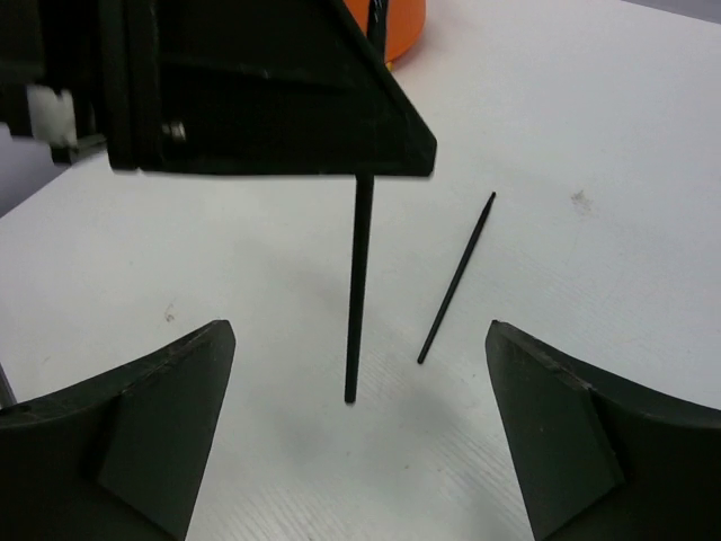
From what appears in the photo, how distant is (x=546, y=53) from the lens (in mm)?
453

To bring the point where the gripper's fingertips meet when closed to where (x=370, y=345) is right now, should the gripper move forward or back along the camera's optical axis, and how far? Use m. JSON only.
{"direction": "forward", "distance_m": 0.178}

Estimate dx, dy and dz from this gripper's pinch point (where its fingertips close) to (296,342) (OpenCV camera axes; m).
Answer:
(-0.046, 0.035, 0.192)

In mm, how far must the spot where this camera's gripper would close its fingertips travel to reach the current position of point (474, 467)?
174

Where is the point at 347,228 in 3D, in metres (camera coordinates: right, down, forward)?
(-0.008, -0.035, 0.388)

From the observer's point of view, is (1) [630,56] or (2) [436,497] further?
(1) [630,56]

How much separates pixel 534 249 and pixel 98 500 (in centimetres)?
32.4

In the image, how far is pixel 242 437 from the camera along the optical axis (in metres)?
0.310

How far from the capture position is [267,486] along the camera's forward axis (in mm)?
290

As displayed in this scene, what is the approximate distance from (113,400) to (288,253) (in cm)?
30.9

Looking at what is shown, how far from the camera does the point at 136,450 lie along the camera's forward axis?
0.089 m

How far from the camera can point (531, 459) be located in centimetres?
11.0

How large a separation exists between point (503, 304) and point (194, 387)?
25.3 centimetres

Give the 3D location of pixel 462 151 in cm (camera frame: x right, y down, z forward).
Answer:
(9.7, -10.8, 40.7)

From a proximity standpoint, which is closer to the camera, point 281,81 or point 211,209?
point 281,81

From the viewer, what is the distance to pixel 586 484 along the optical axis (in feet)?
0.271

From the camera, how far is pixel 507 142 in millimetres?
401

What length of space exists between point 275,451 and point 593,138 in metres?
0.363

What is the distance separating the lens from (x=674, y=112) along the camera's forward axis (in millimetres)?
380

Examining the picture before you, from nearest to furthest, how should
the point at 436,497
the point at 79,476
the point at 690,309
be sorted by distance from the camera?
the point at 79,476
the point at 436,497
the point at 690,309

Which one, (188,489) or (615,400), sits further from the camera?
(188,489)

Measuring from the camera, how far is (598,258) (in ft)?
1.064

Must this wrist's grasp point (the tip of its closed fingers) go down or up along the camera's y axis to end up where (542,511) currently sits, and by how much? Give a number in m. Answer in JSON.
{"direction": "down", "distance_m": 0.036}

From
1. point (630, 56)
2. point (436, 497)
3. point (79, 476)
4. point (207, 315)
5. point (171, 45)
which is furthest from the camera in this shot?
point (630, 56)

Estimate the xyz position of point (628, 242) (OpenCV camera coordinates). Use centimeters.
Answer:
(20.1, -1.9, 32.6)

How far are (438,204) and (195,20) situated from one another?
0.306 meters

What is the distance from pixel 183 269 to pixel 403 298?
0.674 feet
